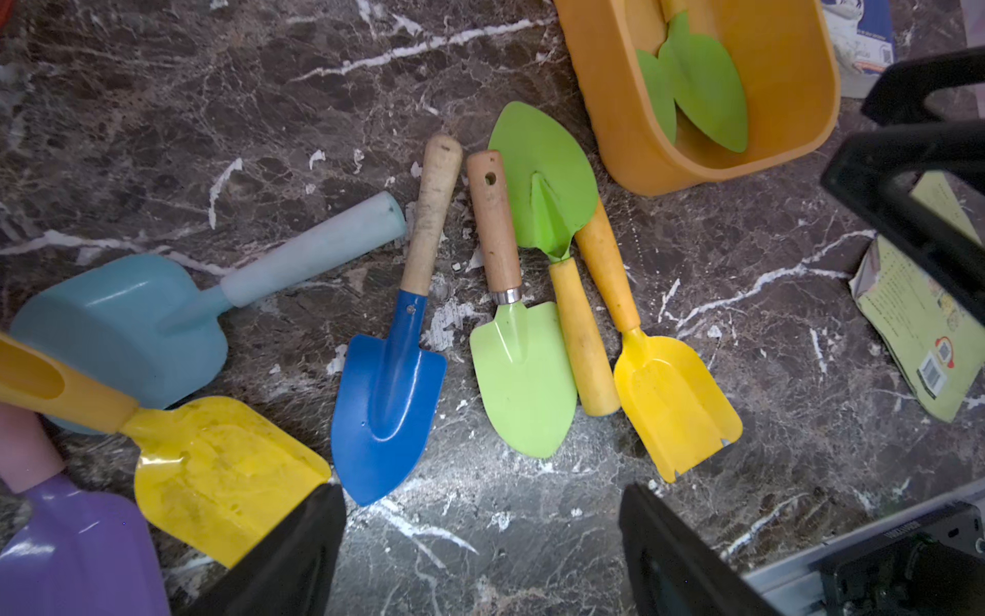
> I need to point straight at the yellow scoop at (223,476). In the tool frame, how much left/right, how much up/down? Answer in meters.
You'd move 0.144 m left and 0.079 m down.
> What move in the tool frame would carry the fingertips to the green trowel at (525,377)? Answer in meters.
It's 0.030 m right, 0.056 m down and 0.124 m forward.
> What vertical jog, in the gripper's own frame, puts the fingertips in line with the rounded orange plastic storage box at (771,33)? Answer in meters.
It's 0.142 m up in the gripper's frame.
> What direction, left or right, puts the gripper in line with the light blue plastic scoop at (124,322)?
That's left.
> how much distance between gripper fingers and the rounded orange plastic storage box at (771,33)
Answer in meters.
Approximately 0.363 m.
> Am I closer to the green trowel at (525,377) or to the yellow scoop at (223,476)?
The green trowel — that one's closer.
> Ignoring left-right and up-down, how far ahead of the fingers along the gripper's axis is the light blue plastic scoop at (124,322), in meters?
0.095 m.
